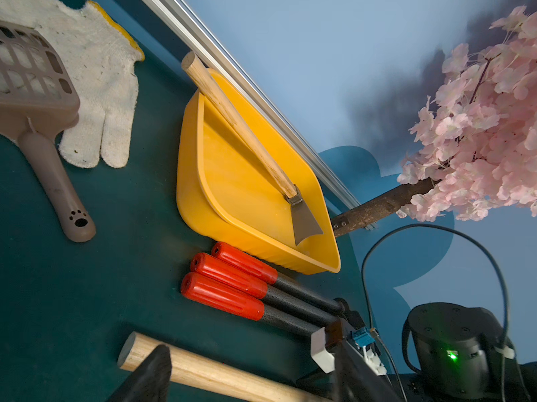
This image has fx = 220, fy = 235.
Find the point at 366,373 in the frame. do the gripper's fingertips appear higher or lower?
higher
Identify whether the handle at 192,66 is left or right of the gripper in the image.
left
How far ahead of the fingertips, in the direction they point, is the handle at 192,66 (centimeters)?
21.7
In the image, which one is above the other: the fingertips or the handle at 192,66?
the handle at 192,66
